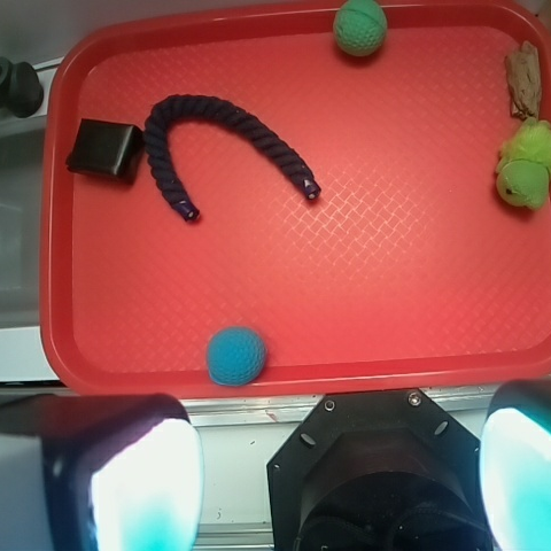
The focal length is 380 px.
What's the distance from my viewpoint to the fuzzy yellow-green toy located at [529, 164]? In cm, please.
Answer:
26.4 centimetres.
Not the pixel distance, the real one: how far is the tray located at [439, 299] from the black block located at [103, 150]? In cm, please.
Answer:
27.5 centimetres.
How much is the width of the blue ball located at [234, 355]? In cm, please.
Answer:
3.9 centimetres.
